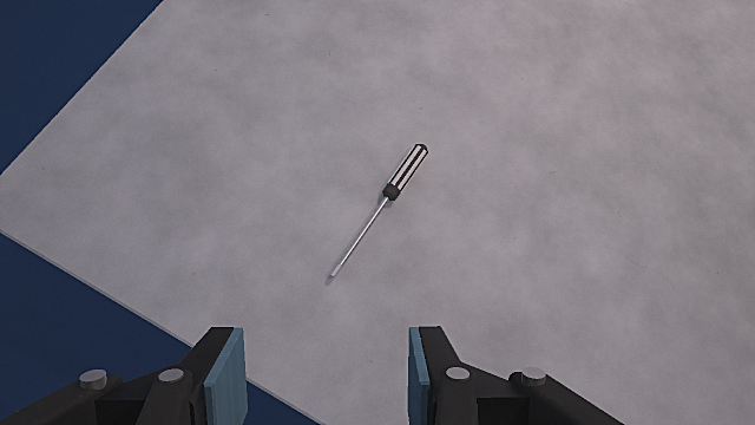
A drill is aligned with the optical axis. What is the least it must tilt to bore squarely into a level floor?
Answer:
20 deg
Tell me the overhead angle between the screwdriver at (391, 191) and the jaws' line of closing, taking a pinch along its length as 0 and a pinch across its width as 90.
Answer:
57 deg
